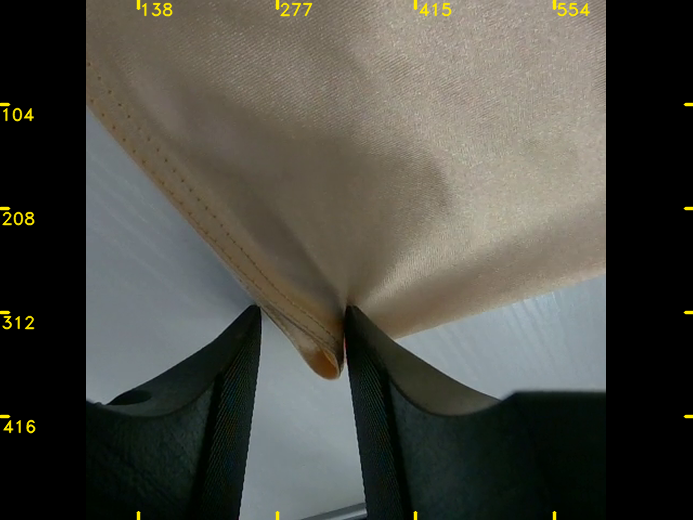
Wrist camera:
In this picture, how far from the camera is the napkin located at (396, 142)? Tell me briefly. In this image, the depth of the napkin located at (396, 142) is roughly 110 millimeters.
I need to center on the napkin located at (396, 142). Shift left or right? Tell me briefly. To grasp the napkin located at (396, 142), the jaws have to slide right.
